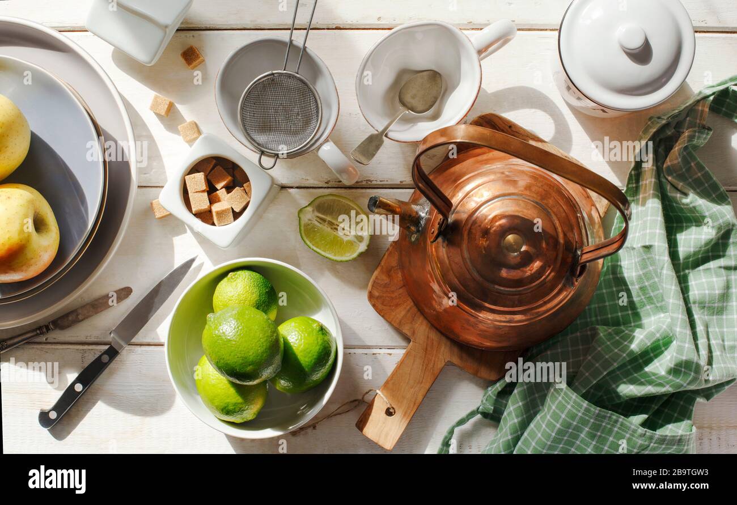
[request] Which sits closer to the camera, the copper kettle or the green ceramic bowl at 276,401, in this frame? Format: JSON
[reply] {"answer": "copper kettle"}
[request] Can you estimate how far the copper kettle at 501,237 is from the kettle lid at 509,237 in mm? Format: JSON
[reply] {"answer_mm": 6}
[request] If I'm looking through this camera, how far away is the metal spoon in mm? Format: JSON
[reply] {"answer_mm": 616}
